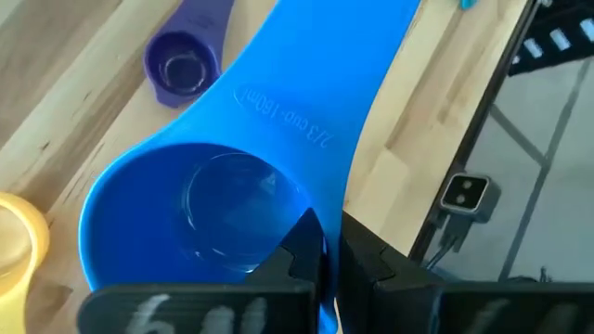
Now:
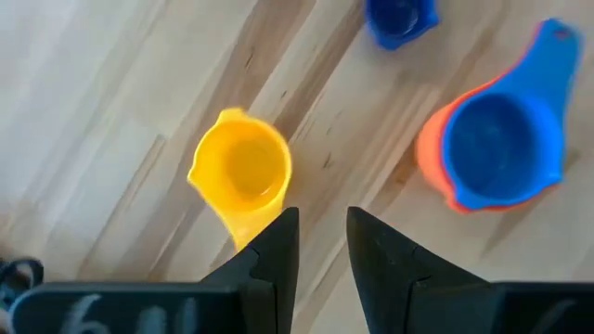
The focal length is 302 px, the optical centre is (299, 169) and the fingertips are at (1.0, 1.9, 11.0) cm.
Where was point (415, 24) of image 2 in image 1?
[202, 82]
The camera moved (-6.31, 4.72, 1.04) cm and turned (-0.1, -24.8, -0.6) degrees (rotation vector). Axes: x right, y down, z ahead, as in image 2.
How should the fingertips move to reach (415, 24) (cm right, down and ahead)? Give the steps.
Same point in image 1: (202, 82)
Lens distortion: small
With the camera's turn undone = (202, 82) rotated by (0.1, 24.8, 0.6) degrees = (337, 85)
Shift in x = 337 - 415 = -78 px
Pixels from centre = 337 - 299 = 38 px
Depth = (focal length * move right - pixels from centre * move ahead) / shift = (302 * (-6.31) - 38 * 1.04) / (-78) = (-1905.62 - 39.52) / (-78) = -1945.14 / (-78) = 24.9 cm
Right of the camera ~ 9.7 cm
Down from the camera ~ -12.2 cm
From the fingertips = (right, down, depth) - fingertips = (9.7, -12.2, 24.9) - (1.0, 1.9, 11.0) = (8.7, -14.1, 13.9) cm
Would the fingertips close on that exact spot? no
